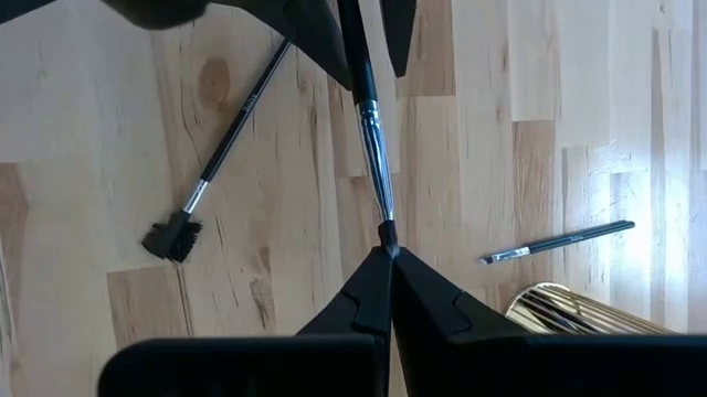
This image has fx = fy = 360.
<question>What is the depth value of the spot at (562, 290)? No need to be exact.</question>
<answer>around 27 cm</answer>
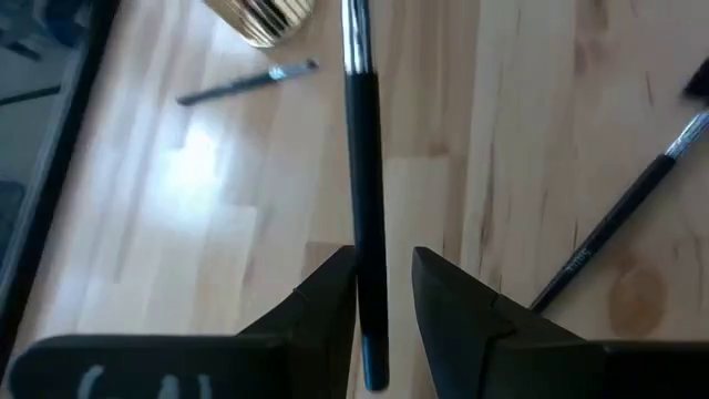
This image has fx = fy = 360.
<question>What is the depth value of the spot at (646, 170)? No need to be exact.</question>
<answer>around 14 cm</answer>
